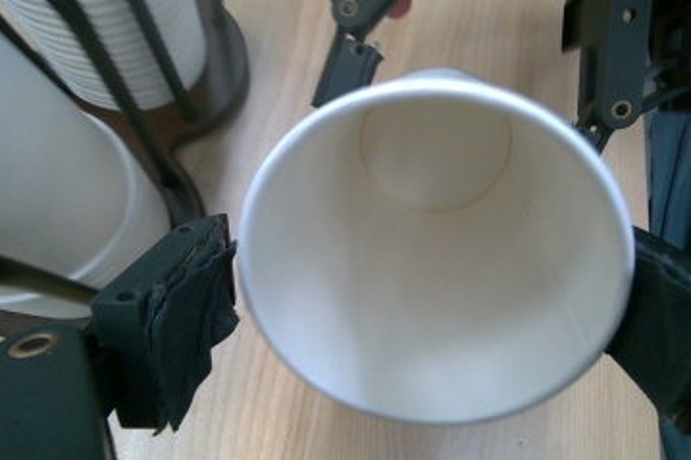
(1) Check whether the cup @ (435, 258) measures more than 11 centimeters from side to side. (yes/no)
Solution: No
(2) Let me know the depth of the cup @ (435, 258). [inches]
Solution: 5.0 inches
